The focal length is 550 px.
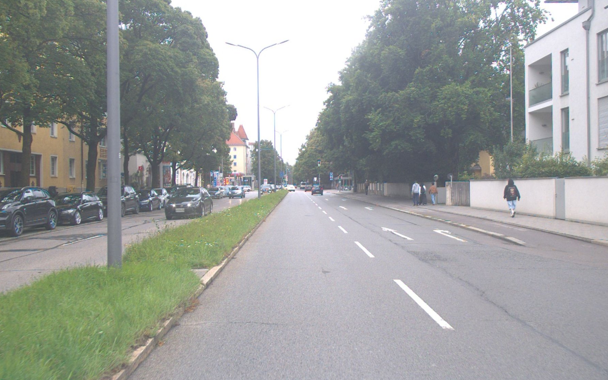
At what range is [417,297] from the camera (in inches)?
303

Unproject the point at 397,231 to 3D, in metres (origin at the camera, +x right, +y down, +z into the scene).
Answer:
(3.18, 1.35, 18.80)

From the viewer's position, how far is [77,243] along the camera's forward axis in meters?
15.9

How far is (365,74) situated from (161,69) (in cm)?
2791

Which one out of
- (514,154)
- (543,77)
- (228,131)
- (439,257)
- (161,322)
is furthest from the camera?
(228,131)

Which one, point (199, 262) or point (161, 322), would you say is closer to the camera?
point (161, 322)

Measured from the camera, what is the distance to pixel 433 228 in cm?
2059

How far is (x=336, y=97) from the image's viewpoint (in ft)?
176

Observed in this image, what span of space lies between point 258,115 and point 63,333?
1267 inches

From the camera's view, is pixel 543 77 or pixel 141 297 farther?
pixel 543 77

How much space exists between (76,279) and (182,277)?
126cm

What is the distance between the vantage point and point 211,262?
9.69 metres

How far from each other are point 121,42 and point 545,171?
22771mm

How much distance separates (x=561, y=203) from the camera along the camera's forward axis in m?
22.3

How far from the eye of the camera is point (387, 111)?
4639 centimetres

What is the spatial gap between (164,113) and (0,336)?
37825 millimetres

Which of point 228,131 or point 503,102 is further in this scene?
point 228,131

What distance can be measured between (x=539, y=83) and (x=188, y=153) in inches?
1392

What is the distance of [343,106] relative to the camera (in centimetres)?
4583

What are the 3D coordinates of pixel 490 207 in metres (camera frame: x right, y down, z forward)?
(10.18, 0.91, 29.92)

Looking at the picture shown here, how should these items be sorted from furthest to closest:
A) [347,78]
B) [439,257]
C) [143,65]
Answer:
[347,78], [143,65], [439,257]

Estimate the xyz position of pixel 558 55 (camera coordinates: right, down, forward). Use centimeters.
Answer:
(1359, -683, 2928)

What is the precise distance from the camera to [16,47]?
20.5m
